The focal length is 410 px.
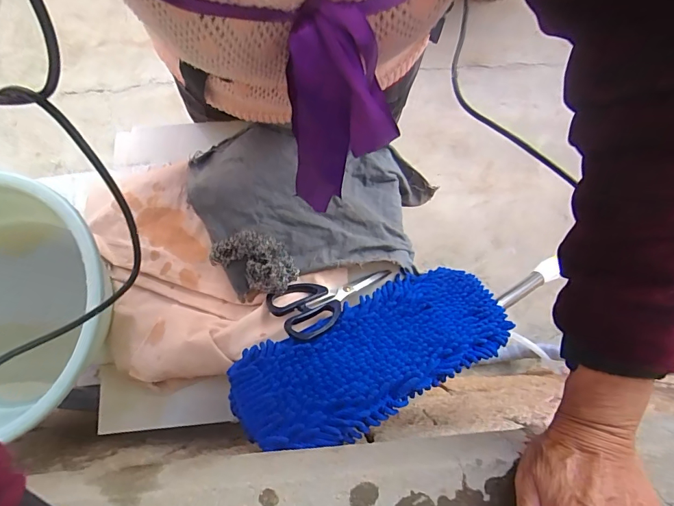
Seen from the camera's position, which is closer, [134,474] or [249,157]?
[134,474]

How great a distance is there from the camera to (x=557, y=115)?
135.6 centimetres

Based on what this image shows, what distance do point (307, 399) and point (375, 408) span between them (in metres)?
0.08

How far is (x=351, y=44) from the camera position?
0.761 ft

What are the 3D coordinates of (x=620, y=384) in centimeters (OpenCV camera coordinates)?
(19.2, 8.9, 27.7)

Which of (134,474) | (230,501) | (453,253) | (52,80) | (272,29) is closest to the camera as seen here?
(52,80)

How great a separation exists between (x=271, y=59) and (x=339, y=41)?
70 mm

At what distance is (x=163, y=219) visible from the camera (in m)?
0.60

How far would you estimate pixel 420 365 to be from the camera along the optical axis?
0.50 meters

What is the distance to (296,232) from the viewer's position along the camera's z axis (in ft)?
1.94

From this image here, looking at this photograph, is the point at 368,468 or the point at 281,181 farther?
the point at 281,181

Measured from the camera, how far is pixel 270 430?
43.2cm

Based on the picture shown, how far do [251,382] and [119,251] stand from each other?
0.30m

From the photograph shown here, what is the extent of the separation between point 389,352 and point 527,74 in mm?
1264

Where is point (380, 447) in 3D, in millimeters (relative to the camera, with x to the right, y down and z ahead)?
(38, 170, 360)

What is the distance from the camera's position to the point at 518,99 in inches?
54.54

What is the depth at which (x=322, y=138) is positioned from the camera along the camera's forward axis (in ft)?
1.02

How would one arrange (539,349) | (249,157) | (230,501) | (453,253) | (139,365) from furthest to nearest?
(453,253) > (539,349) > (249,157) > (139,365) > (230,501)

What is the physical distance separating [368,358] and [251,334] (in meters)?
0.15

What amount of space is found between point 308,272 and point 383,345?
0.15 metres

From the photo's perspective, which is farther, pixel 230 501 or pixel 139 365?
pixel 139 365

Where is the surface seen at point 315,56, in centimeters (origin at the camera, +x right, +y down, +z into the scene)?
(-1.3, -11.5, 24.0)

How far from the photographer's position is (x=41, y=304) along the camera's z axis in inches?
23.38
